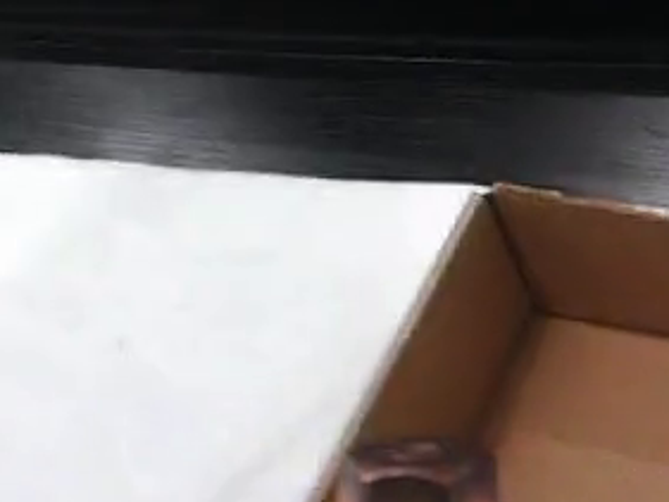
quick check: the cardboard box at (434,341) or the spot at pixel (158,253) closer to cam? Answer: the cardboard box at (434,341)
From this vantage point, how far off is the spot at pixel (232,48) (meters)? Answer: 0.499 metres
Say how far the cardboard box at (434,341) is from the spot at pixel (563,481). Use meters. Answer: 0.050 metres
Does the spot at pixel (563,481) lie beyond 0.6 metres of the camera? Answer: no
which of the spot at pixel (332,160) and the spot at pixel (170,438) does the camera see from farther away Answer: the spot at pixel (332,160)
